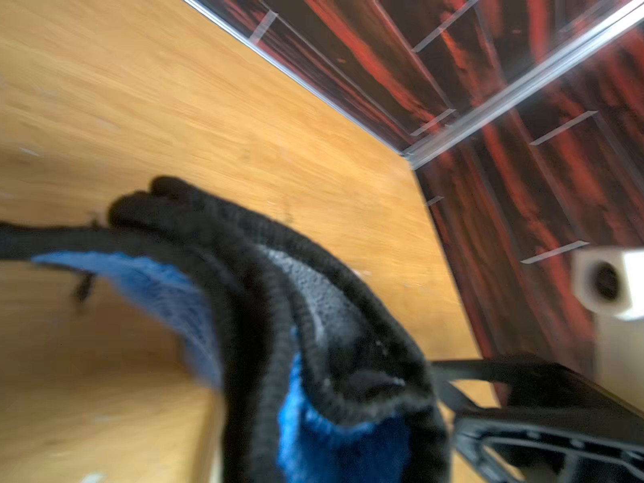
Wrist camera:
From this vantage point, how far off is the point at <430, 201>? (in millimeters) ~738 mm.
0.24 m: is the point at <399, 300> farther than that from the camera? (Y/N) Y.
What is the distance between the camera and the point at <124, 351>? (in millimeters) ~166 mm.
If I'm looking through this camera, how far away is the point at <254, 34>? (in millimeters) ~392 mm.
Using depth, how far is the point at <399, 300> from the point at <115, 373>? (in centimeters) ~36.7 cm.
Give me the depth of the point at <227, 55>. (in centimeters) ~34.6 cm.
